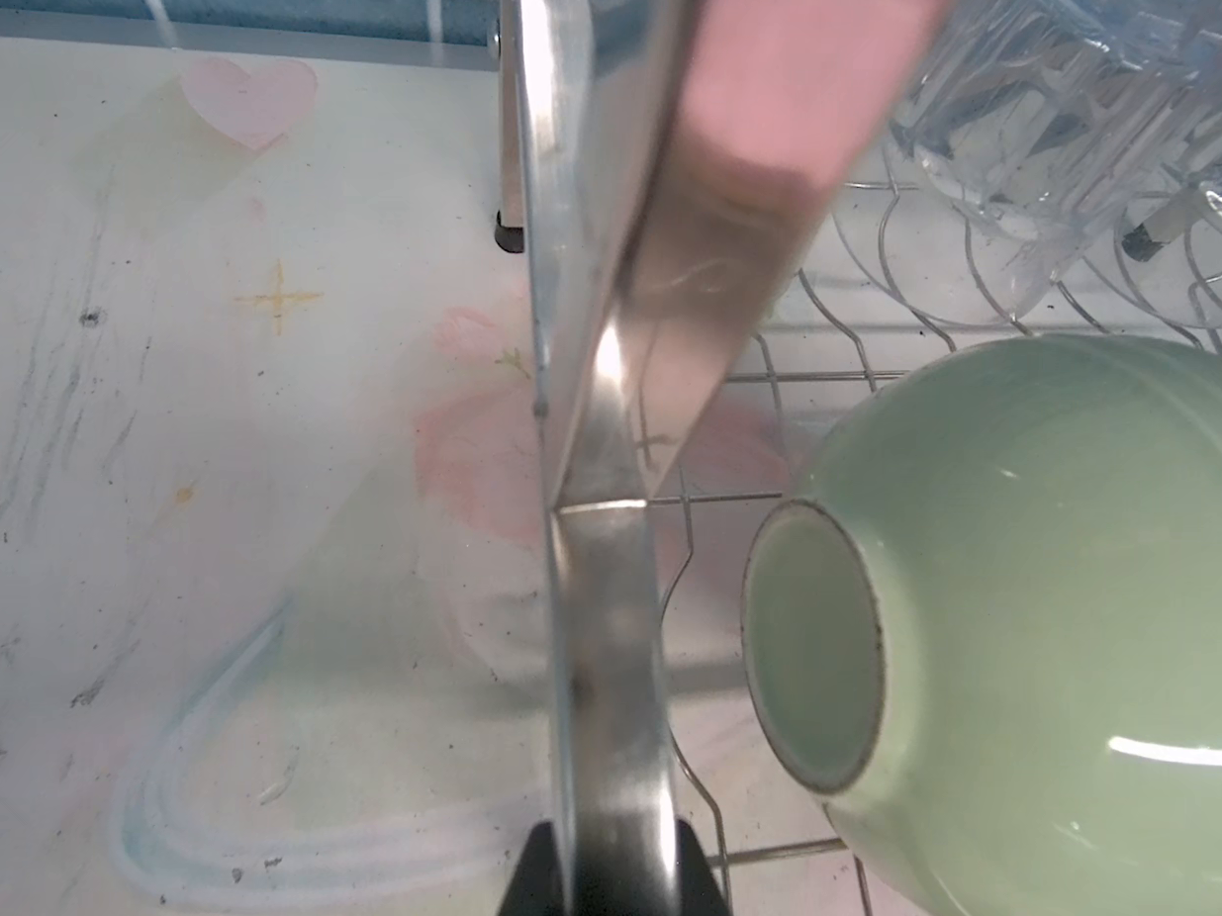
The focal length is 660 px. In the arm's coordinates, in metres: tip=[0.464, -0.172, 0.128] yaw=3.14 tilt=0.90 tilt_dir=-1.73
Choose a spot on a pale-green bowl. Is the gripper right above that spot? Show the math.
Pale-green bowl: at (1102, 654)
Spot straight below the gripper: (527, 815)
Error right in the picture ~ 0.063 m
Error up in the picture ~ 0.022 m
Picture right, in the arm's axes = (cos(yaw), sin(yaw)) = (cos(3.14), sin(3.14)) = (-1.000, 0.002)
Picture up, in the arm's axes = (-sin(yaw), cos(yaw)) = (-0.002, -1.000)
Move = error right * picture right + error up * picture up = 0.063 * (-1.000, 0.002) + 0.022 * (-0.002, -1.000) = (-0.063, -0.022) m
Goal = tip + move = (0.464, -0.172) + (-0.063, -0.022) = (0.401, -0.194) m
Distance to move = sqrt((-0.063)**2 + (-0.022)**2) = 0.067 m
Lined up (within 0.02 m)? 0.067 >= 0.02, so no
